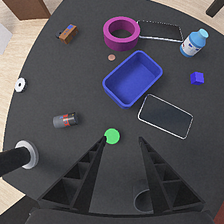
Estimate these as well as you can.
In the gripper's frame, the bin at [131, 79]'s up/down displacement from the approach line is 81 millimetres up.
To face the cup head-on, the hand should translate 57 millimetres right and 231 millimetres down.
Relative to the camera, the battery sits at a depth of 310 millimetres.
